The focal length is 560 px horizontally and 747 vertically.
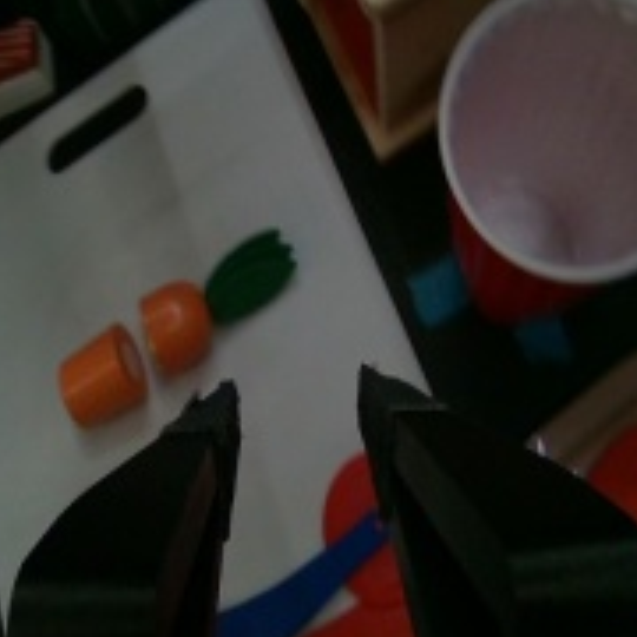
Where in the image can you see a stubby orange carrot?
[136, 355]

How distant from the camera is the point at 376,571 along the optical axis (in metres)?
0.296

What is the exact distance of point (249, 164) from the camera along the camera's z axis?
0.376 meters

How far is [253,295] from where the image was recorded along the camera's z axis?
342 millimetres

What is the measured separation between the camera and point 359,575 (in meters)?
0.296

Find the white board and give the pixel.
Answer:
[69,221]

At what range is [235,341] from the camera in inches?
13.62

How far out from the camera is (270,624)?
0.291 m

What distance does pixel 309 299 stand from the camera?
347mm

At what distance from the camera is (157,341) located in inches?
12.50

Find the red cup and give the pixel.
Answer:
(575,136)
